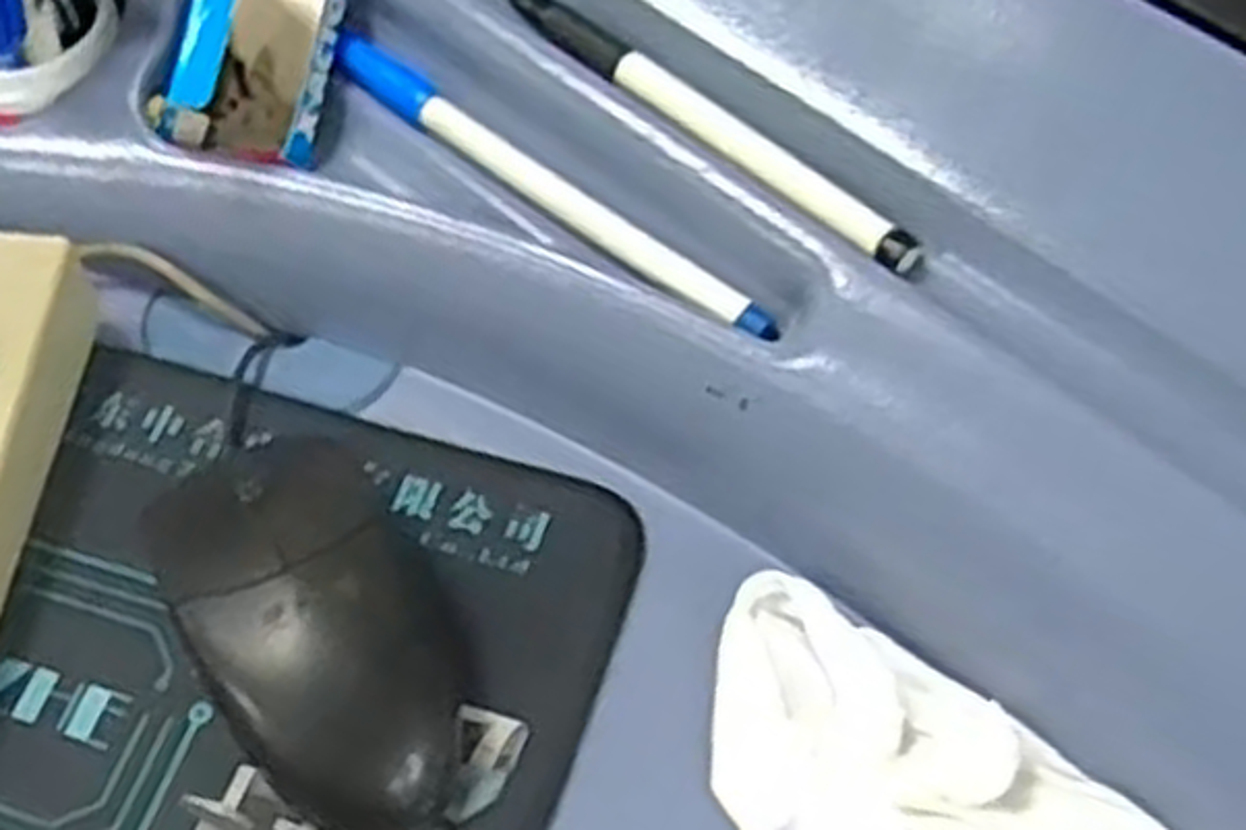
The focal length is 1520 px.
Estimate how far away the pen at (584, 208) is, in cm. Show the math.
Opposite edges: (335, 44), (773, 341)
Physical size across the line of sight ≈ 13.7 cm
Size in pixels = √((773 - 335)² + (341 - 44)²) = 529 px
Depth = focal length · physical size / size in pixels = 1520 · 13.7 / 529 = 39.4 cm
